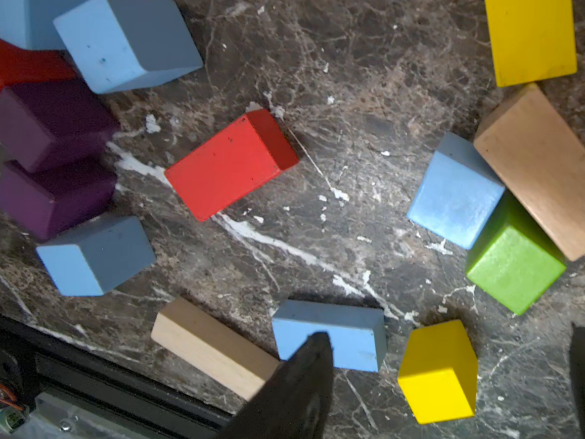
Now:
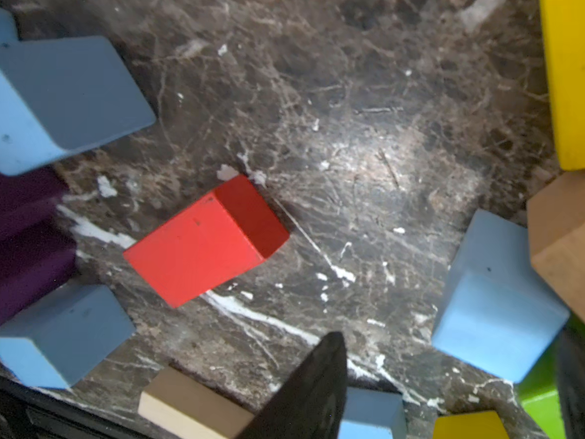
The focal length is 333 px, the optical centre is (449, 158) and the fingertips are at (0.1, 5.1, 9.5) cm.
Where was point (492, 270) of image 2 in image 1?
[453, 155]
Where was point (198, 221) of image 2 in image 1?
[231, 139]
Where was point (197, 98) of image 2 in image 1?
[237, 48]
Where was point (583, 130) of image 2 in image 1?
[508, 56]
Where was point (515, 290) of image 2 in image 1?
[468, 168]
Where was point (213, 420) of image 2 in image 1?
[219, 342]
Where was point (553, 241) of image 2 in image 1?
[487, 127]
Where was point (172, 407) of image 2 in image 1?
[184, 328]
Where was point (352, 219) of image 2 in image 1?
[349, 145]
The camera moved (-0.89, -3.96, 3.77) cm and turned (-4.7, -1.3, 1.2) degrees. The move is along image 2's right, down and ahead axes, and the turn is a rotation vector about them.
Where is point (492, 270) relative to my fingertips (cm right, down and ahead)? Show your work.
Match in image 1: (453, 155)
Lens distortion: small
With the camera's turn undone = (453, 155) rotated by (4.7, 1.3, -1.2) degrees = (460, 127)
Shift in y = 127 - 270 = -143 px
Pixels from centre = 127 - 158 = -31 px
Depth = (focal length · move down - pixels from centre · move ahead) / shift = (333 · (-3.96) - (-31) · 3.77) / (-143) = (-1318.68 - (-116.87)) / (-143) = -1201.81 / (-143) = 8.4 cm
Right of the camera ≈ 1.1 cm
Down from the camera ≈ 2.6 cm
From the fingertips = (right, down, depth) - fingertips = (1.1, 2.6, 8.4) - (0.1, 5.1, 9.5) = (1.0, -2.5, -1.1) cm
Between the fingers? no
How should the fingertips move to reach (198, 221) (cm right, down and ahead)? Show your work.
Match in image 1: (231, 139)
Lens distortion: small
With the camera's turn undone = (231, 139) rotated by (4.7, 1.3, -1.2) degrees = (239, 116)
Shift in y = 116 - 221 = -105 px
Pixels from centre = 116 - 158 = -42 px
Depth = (focal length · move down - pixels from centre · move ahead) / shift = (333 · (-3.96) - (-42) · 3.77) / (-105) = (-1318.68 - (-158.34)) / (-105) = -1160.34 / (-105) = 11.1 cm
Right of the camera = (x - centre x) · depth / focal length = (198 - 449) · 11.1 / 333 = -8.4 cm
Down from the camera = (y - centre y) · depth / focal length = (221 - 158) · 11.1 / 333 = 2.1 cm
From the fingertips = (right, down, depth) - fingertips = (-8.4, 2.1, 11.1) - (0.1, 5.1, 9.5) = (-8.5, -3.0, 1.6) cm
Between the fingers? no
